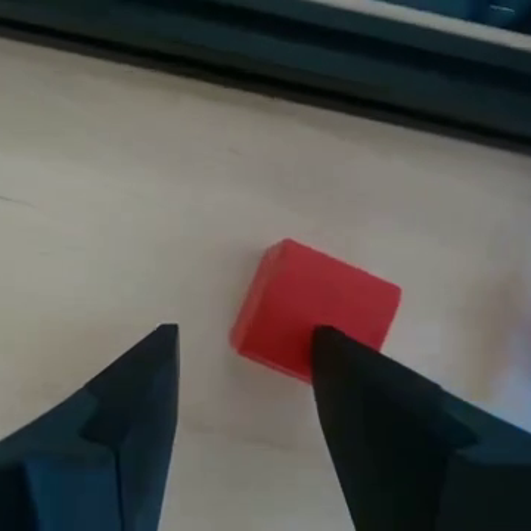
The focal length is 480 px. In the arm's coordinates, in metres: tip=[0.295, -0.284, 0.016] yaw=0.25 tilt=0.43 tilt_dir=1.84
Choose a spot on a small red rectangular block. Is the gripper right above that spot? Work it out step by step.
Small red rectangular block: at (313, 292)
Where the gripper would land: (245, 341)
Error right in the picture ≈ 0.016 m
Error up in the picture ≈ 0.011 m
Picture right, in the arm's axes = (cos(yaw), sin(yaw)) = (cos(0.25), sin(0.25)) = (0.969, 0.247)
Picture up, in the arm's axes = (-sin(yaw), cos(yaw)) = (-0.247, 0.969)
Move = error right × picture right + error up × picture up = 0.016 × (0.969, 0.247) + 0.011 × (-0.247, 0.969) = (0.013, 0.015) m
Target = tip + move = (0.295, -0.284) + (0.013, 0.015) = (0.308, -0.269) m
Distance to move = √(0.013² + 0.015²) = 0.01985 m
Lined up (within 0.02 m)? 0.01985 < 0.02, so yes
